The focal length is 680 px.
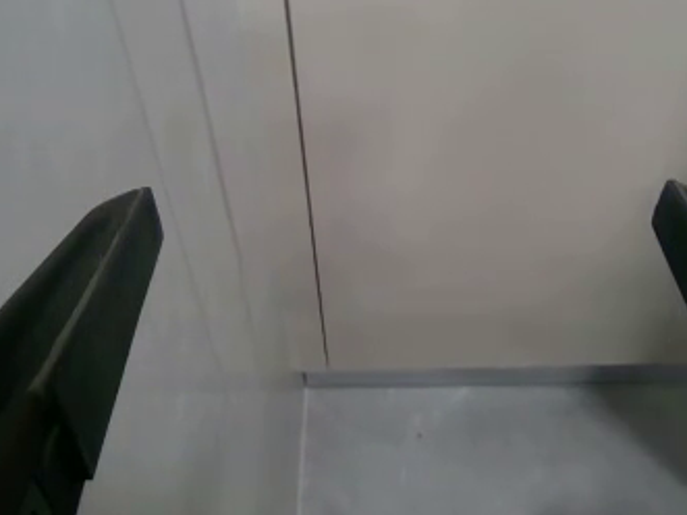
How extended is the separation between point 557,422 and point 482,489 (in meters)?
0.117

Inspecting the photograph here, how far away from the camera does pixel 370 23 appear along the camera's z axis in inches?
16.58

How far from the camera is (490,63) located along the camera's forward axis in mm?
445

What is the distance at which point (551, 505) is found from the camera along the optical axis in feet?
2.338

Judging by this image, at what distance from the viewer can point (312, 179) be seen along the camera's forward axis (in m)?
0.508

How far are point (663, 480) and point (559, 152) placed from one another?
0.428 meters

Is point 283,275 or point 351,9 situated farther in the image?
point 283,275

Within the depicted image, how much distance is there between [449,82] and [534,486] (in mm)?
473

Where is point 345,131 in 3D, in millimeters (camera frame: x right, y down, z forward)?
(2, -90, 479)

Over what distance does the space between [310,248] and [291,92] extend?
0.147m

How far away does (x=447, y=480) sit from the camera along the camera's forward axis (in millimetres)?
728

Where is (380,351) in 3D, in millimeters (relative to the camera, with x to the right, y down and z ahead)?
(37, 92, 669)

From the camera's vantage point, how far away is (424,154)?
1.627ft

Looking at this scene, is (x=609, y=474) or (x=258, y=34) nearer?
(x=258, y=34)

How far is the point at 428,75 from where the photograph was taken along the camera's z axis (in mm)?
450

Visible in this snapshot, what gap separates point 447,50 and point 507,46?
0.131 feet

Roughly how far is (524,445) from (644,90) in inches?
16.99

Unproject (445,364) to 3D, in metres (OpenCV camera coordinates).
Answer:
(0.103, 0.108, 0.687)

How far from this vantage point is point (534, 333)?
65.6cm

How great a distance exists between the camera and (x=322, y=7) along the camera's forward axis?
1.351ft
